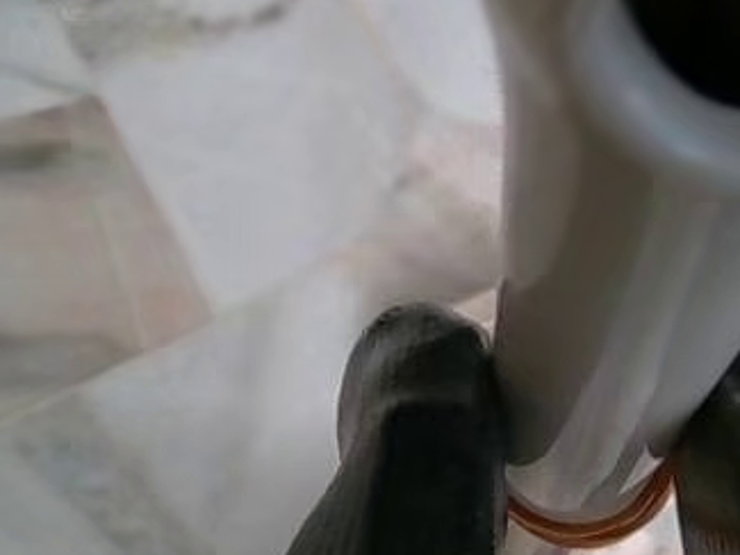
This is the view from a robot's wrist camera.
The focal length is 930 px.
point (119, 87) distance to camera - 87.6 centimeters
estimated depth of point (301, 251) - 87.1 centimeters
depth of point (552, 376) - 7.7 centimeters
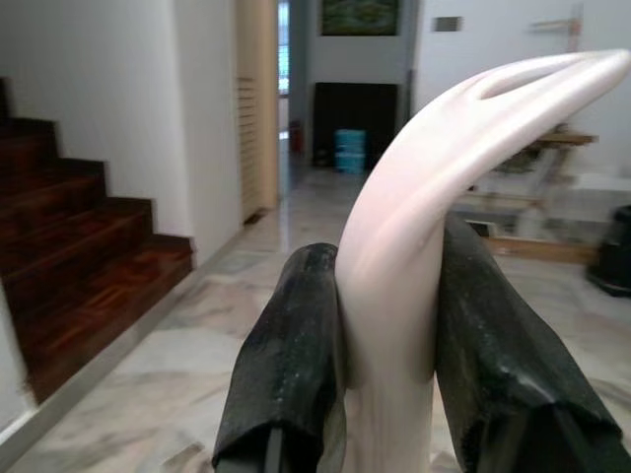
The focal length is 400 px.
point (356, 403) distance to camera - 8.0 centimeters
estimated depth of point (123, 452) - 96.4 centimeters
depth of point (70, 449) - 96.9 centimeters
